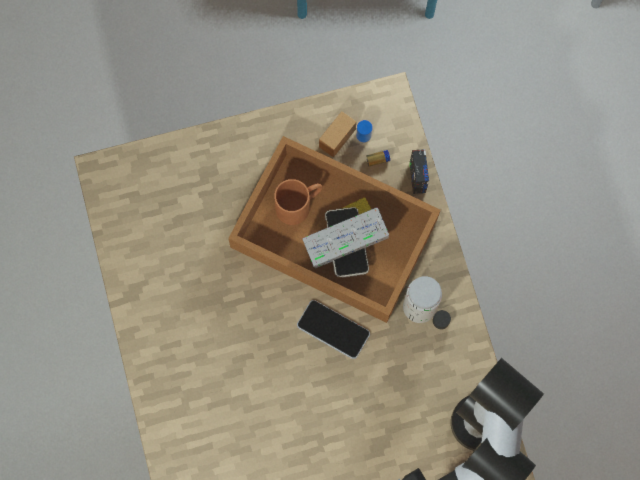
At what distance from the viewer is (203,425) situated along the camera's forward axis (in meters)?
2.680

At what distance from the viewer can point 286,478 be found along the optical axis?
265.2 centimetres

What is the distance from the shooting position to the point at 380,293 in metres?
2.758

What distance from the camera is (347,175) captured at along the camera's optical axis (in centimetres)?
277.4

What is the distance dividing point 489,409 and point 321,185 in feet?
2.404

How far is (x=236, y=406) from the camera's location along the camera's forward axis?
8.831 ft

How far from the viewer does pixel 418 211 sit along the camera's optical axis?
2771 mm

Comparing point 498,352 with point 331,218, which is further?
point 498,352

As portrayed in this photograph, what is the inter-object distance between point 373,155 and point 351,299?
341 millimetres

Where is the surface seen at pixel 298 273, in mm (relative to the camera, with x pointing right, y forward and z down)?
(-46, 2707, 71)

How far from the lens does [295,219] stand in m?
2.761

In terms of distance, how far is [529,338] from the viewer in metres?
3.526

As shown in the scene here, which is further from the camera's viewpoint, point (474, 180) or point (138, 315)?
point (474, 180)

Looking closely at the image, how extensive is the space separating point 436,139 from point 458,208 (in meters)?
0.217

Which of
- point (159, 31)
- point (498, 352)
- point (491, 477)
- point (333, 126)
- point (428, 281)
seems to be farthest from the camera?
point (159, 31)

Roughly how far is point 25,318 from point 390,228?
4.077 feet

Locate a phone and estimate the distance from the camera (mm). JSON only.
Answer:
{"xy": [333, 329], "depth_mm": 2730}

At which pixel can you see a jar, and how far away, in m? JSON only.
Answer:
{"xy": [422, 299], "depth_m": 2.612}

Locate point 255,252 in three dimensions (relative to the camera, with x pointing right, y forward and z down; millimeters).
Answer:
(-138, 2716, 27)
